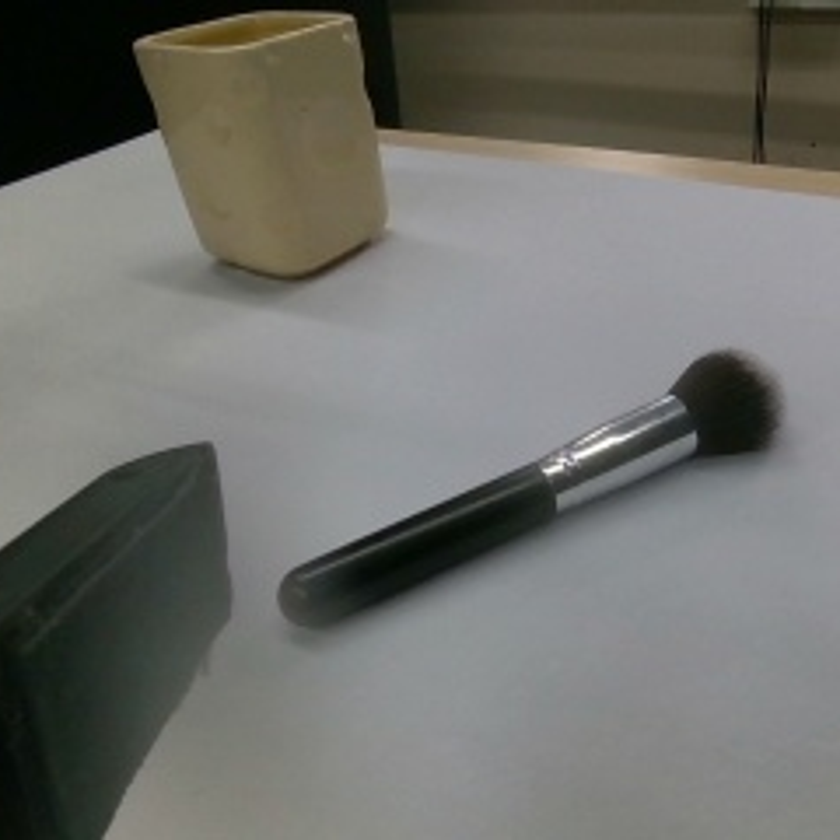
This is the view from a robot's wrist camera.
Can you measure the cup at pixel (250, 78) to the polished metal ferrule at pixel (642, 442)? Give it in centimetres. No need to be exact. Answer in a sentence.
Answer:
The distance of the cup at pixel (250, 78) from the polished metal ferrule at pixel (642, 442) is about 23 cm.
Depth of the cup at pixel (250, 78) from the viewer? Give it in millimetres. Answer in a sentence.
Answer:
The range from the camera to the cup at pixel (250, 78) is 318 mm.
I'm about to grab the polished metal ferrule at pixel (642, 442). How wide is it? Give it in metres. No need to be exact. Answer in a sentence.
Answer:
The real-world width of the polished metal ferrule at pixel (642, 442) is close to 0.02 m.
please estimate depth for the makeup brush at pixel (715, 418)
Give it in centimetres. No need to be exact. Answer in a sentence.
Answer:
The camera sees the makeup brush at pixel (715, 418) at a depth of 24 cm.
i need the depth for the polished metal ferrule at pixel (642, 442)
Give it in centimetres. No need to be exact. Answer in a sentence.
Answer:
The distance between the lens and the polished metal ferrule at pixel (642, 442) is 23 cm.
